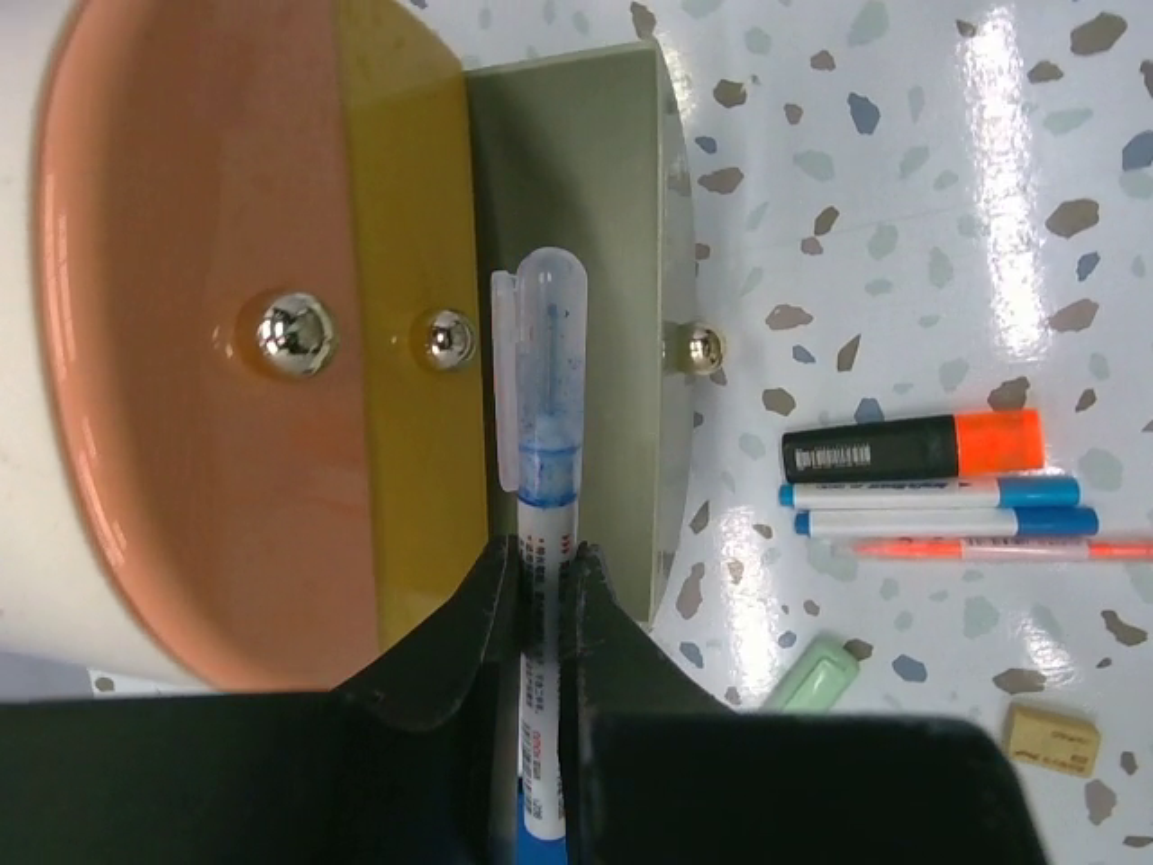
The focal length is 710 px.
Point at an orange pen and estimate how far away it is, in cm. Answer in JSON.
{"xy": [1009, 546], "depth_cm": 30.4}
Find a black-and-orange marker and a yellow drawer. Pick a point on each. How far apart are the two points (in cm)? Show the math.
Black-and-orange marker: at (912, 444), depth: about 30.4 cm
Yellow drawer: at (406, 217), depth: about 23.0 cm
Gap across the image: about 21.4 cm
Depth gap = 30.4 - 23.0 = 7.4 cm
Distance = sqrt(gap across the image^2 + depth gap^2) = sqrt(21.4^2 + 7.4^2) = 22.6 cm
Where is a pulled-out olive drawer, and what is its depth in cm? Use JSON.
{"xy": [584, 199], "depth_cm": 26.9}
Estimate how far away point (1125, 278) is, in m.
0.284
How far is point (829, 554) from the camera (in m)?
0.336
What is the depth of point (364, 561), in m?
0.209
